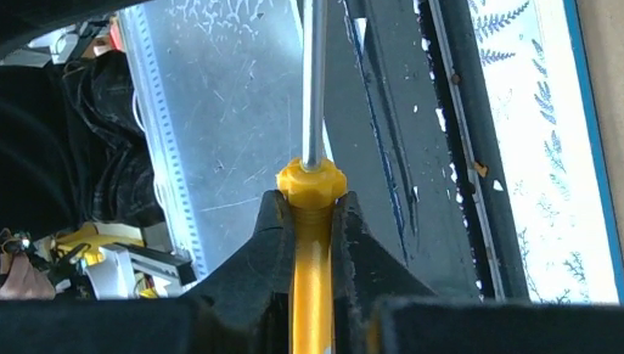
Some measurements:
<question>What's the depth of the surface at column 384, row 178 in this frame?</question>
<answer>Approx. 15.1 in.</answer>
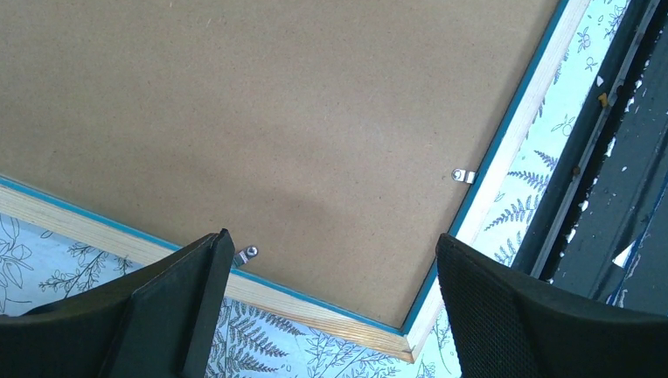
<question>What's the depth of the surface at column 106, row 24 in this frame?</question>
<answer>Approx. 7.9 in.</answer>
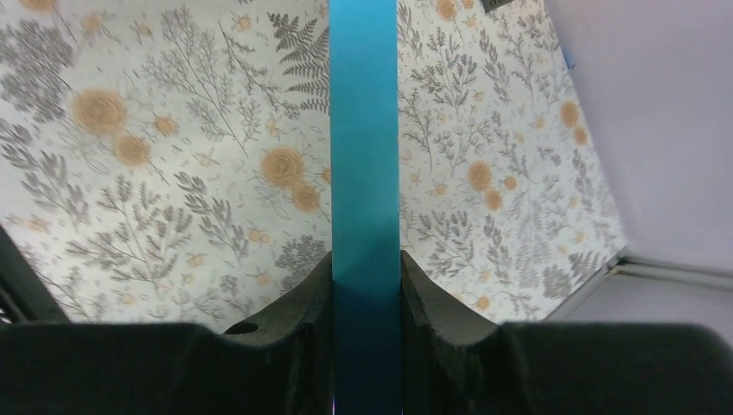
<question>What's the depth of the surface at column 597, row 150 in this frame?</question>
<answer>Approx. 23.9 in.</answer>
